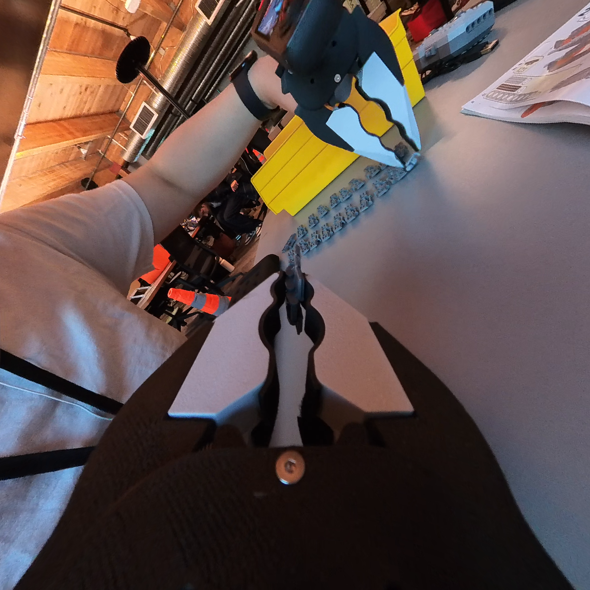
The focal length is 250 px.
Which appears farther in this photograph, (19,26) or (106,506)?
(19,26)

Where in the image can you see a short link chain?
(294, 295)

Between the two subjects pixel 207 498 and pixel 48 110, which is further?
pixel 48 110

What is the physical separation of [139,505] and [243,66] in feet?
1.225

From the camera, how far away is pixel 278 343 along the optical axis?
0.850 feet

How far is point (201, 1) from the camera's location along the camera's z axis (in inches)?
170.87

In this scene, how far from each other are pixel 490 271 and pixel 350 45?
22.2 centimetres

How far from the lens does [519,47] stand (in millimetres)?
257

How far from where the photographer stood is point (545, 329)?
0.364 feet

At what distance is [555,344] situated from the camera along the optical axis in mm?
106

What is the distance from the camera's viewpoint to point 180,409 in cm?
6.5

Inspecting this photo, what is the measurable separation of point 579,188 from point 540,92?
10.7 centimetres

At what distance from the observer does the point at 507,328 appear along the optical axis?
0.400ft

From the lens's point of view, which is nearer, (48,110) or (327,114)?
(327,114)

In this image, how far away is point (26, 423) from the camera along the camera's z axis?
207mm

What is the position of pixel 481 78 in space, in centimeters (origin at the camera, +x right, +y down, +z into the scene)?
(20.6, -23.9, 27.3)

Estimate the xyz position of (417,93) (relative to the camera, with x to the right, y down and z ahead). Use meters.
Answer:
(0.175, -0.287, 0.353)

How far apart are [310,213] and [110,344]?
33.5cm
